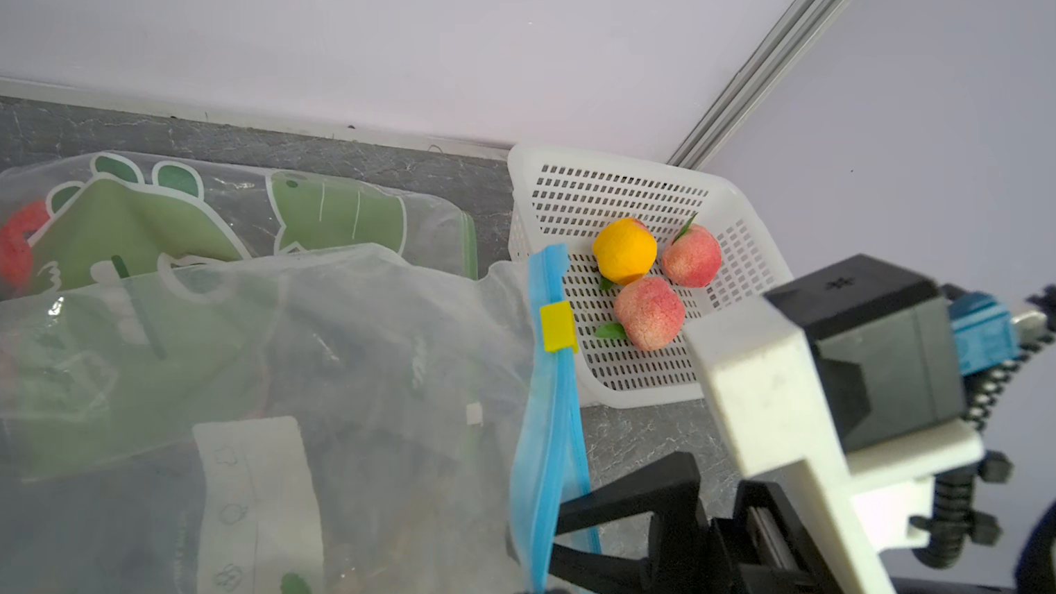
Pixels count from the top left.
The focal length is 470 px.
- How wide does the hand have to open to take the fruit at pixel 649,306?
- 6.2 centimeters
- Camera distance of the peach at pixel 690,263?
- 57.0 centimeters
